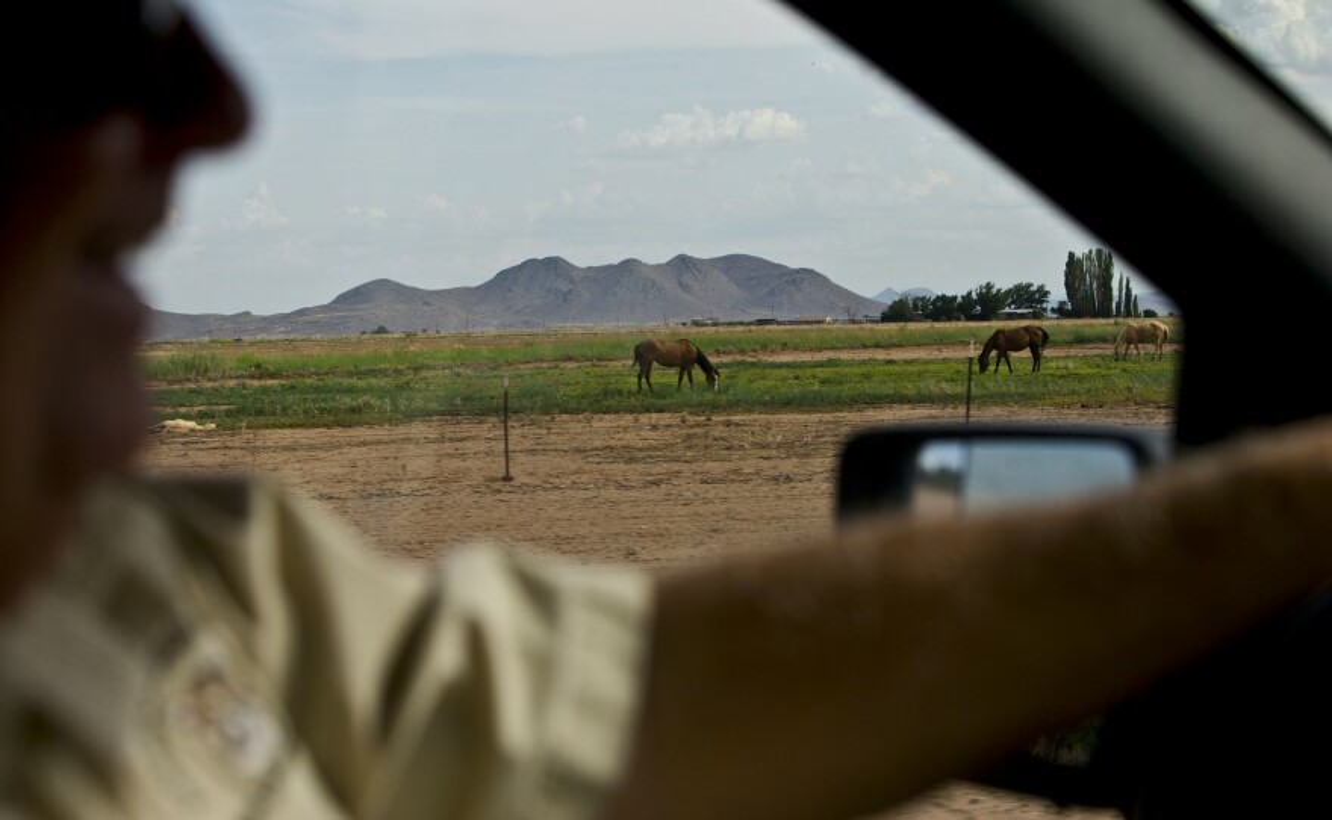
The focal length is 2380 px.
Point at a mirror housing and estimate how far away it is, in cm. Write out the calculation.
Pixel: (989, 465)
Opposite edges: (837, 477), (1167, 450)
Size in pixels = √((1167 − 837)² + (477 − 450)²) = 331 px
Physical size ≈ 24.0 cm
Depth = focal length × physical size ÷ size in pixels = 2380 × 24.0 ÷ 331 = 172.6 cm
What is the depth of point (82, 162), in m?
1.630
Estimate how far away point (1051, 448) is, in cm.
172.2
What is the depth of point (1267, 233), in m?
1.696
